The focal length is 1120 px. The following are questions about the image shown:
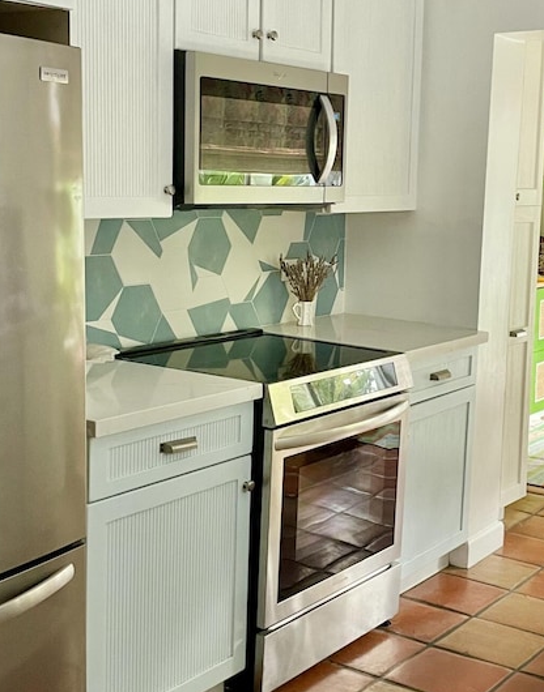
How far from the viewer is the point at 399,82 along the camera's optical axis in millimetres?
4077

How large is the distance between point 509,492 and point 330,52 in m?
2.17

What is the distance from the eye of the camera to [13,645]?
7.31 feet

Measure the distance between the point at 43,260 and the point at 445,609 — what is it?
2222 mm

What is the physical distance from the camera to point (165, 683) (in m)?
2.83

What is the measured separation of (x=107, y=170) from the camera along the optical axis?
2.95 m

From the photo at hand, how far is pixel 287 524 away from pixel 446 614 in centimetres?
99

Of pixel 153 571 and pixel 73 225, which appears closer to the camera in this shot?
pixel 73 225

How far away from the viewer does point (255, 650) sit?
122 inches

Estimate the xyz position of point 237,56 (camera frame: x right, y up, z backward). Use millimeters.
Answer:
(-101, 846, -3308)

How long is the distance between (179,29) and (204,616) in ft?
5.22

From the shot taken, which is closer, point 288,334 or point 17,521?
point 17,521

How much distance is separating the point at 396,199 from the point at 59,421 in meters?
2.17

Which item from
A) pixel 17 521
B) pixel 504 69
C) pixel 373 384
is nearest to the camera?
pixel 17 521

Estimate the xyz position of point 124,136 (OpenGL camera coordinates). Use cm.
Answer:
(-39, 55, -299)

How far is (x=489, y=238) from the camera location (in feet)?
13.5

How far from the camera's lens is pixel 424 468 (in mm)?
3872

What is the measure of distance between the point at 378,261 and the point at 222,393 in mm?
1693

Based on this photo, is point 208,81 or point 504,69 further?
point 504,69

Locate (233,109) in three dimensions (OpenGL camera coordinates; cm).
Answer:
(-11, 68, -325)

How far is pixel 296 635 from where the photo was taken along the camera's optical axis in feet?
10.5

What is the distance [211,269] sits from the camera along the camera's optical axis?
3811mm

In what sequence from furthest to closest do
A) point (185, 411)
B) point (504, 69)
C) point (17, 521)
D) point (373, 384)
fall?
point (504, 69) > point (373, 384) > point (185, 411) > point (17, 521)
